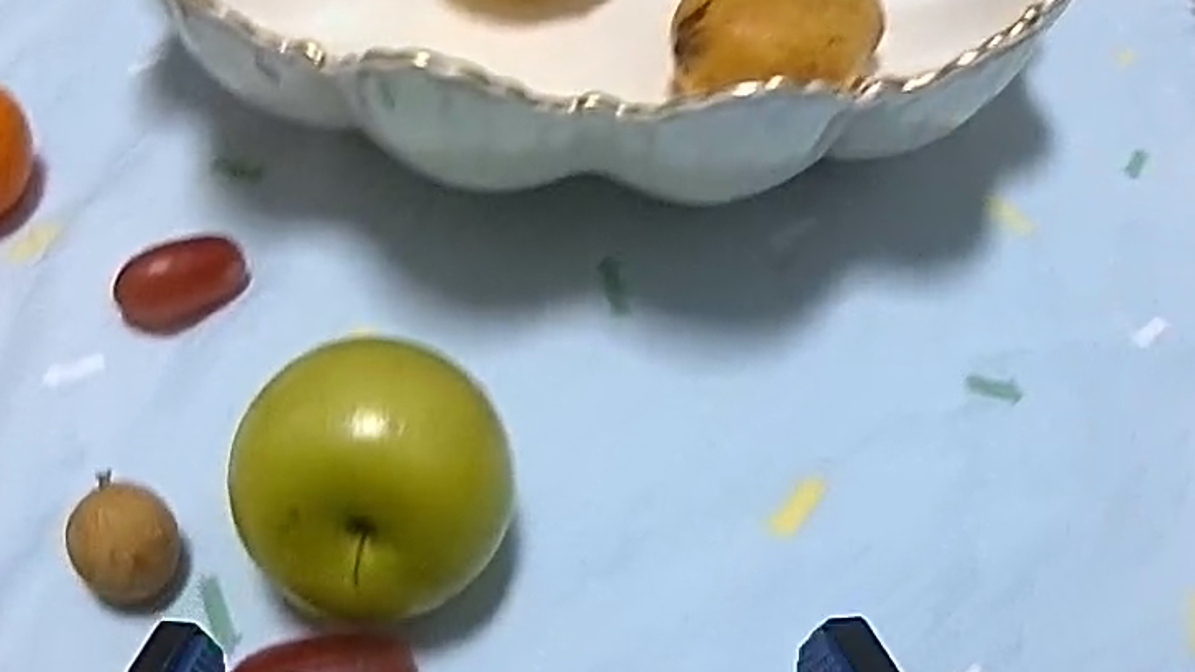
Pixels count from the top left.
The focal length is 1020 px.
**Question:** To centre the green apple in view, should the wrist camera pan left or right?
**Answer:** Left

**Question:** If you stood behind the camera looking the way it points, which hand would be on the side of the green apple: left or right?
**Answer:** Left

